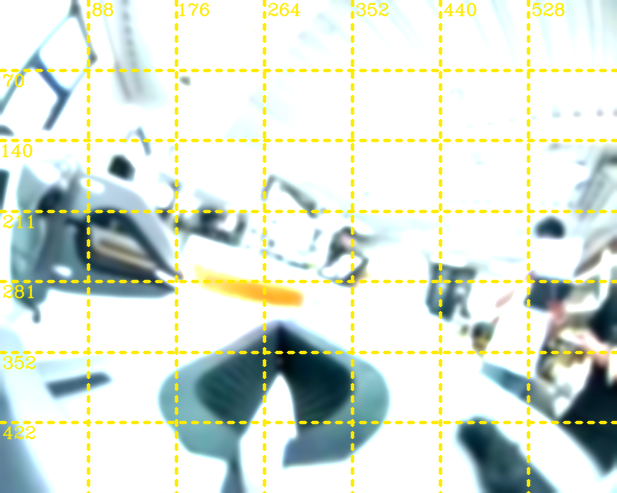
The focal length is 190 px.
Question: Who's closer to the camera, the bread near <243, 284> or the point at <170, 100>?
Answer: The bread near <243, 284>.

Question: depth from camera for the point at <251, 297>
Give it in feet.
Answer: 0.4 ft.

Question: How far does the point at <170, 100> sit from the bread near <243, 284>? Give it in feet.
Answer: 13.5 ft.

